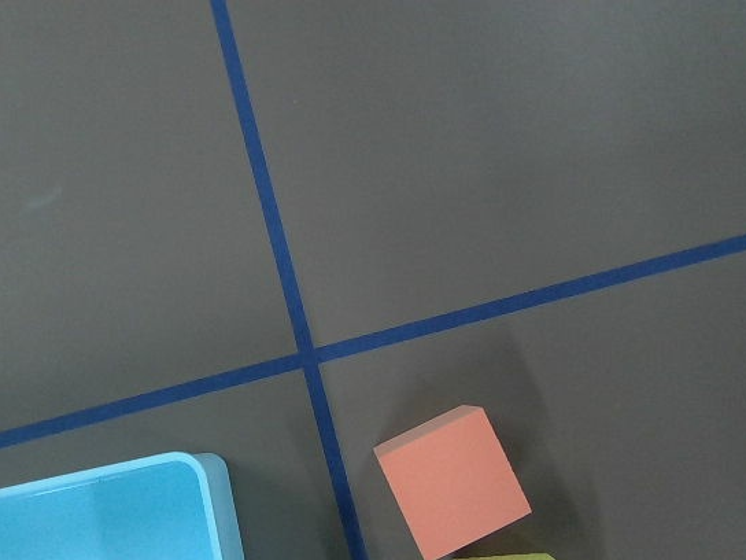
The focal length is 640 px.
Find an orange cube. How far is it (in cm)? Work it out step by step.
Pixel: (455, 487)
Opposite edges: (399, 505), (505, 455)
Apparent size = sqrt((505 - 399)**2 + (505 - 455)**2) = 117 px
True size ~ 6.2 cm
Distance from the camera = focal length * true size / apparent size = 640 * 6.2 / 117 = 33.9 cm
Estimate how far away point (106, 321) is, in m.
0.410
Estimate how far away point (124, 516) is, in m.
0.398
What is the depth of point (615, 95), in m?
0.416
